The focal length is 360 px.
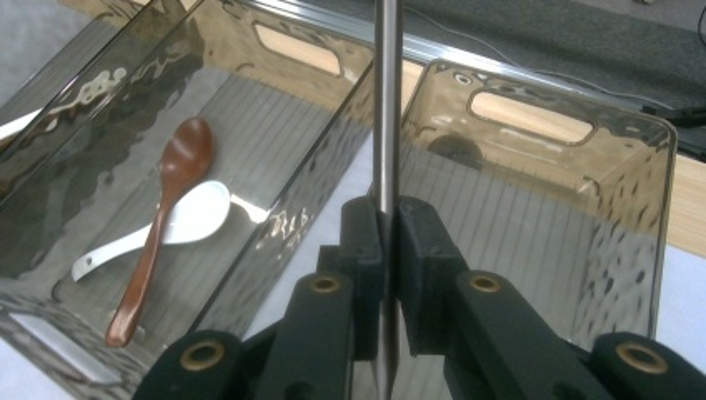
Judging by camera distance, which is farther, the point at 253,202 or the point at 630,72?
the point at 630,72

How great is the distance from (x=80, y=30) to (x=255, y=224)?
0.310 metres

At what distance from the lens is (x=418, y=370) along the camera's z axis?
235 millimetres

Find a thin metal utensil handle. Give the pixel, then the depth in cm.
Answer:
[387, 100], 8.7 cm

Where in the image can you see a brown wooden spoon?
(162, 225)

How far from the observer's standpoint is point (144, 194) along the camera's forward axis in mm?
300

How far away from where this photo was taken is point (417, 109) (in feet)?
0.837

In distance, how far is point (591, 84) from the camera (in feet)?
3.497

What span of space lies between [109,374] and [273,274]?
10.9 cm

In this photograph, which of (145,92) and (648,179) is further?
(145,92)

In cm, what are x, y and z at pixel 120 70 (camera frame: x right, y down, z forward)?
(-18.1, -10.1, 28.0)

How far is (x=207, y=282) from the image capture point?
268 millimetres

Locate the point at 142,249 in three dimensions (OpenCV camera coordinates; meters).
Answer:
(-0.163, 0.038, 0.279)

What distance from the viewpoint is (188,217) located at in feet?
0.886

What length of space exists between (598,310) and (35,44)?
1.732 ft

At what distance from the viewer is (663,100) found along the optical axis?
102.5cm

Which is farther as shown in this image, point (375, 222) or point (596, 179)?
point (596, 179)

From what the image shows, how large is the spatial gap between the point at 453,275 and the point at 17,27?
459 mm

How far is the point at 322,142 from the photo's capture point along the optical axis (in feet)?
0.744
